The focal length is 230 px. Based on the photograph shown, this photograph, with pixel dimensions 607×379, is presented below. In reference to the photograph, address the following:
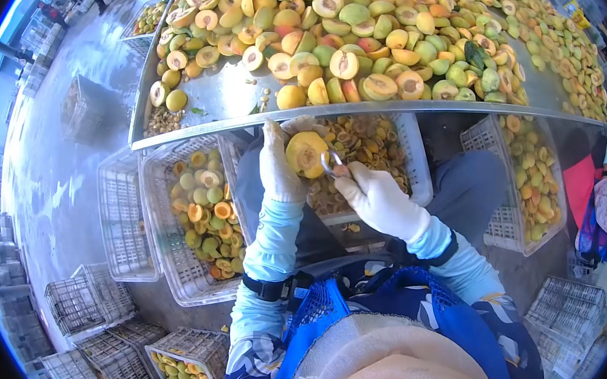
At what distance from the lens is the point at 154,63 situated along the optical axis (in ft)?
1.602

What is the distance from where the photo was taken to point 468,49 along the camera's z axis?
337 millimetres

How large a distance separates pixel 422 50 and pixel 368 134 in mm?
335

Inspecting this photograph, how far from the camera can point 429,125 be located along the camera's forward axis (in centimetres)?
76.6

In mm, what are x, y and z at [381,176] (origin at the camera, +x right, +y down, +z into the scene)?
(98, -15, 270)

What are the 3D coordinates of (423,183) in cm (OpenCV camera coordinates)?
(31.9, -1.2, 53.9)

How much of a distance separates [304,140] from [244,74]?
30.0cm

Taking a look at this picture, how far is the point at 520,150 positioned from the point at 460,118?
317 millimetres

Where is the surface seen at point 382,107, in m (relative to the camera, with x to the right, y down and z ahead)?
(0.148, -0.154, 0.387)

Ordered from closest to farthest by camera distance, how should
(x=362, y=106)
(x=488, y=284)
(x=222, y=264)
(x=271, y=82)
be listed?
1. (x=488, y=284)
2. (x=362, y=106)
3. (x=271, y=82)
4. (x=222, y=264)

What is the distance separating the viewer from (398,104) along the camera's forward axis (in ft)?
1.248

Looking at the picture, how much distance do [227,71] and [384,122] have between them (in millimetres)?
499

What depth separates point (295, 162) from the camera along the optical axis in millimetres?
299

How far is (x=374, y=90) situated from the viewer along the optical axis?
1.169 ft

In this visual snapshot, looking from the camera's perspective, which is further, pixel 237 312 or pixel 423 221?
pixel 237 312

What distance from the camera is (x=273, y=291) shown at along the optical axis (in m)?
0.323

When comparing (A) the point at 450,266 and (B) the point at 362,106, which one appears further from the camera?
(B) the point at 362,106

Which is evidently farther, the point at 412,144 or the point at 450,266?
the point at 412,144

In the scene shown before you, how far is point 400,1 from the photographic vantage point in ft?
1.193

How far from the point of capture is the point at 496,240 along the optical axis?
603mm

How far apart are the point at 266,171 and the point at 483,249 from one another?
0.903 meters

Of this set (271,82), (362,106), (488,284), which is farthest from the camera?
(271,82)

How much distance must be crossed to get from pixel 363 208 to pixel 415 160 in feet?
1.281
